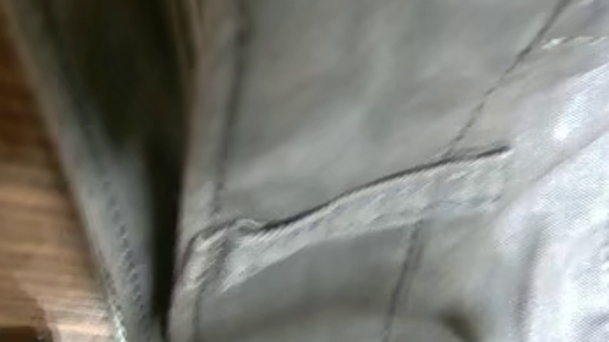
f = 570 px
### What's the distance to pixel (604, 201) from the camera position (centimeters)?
13.4 cm, roughly.

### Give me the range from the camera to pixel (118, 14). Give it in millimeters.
Its depth is about 84 mm.

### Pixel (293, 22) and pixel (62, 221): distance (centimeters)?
About 4.7 cm.

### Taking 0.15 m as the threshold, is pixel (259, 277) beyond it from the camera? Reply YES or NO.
NO

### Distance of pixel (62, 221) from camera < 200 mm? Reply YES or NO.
YES

